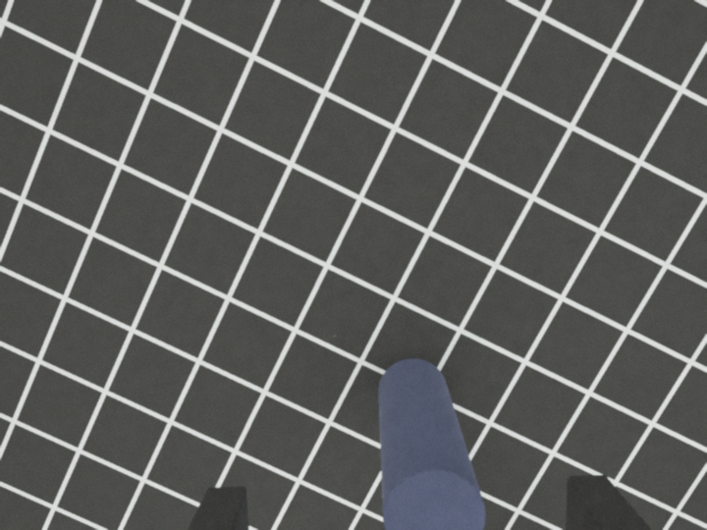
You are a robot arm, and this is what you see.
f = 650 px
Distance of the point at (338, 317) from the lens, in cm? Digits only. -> 25.3
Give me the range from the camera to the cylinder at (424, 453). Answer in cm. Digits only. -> 17.9
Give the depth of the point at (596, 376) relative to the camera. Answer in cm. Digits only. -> 25.5
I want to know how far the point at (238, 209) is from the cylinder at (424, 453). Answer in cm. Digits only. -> 11.7
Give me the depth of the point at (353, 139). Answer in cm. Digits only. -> 24.0
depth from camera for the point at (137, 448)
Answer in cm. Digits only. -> 26.6
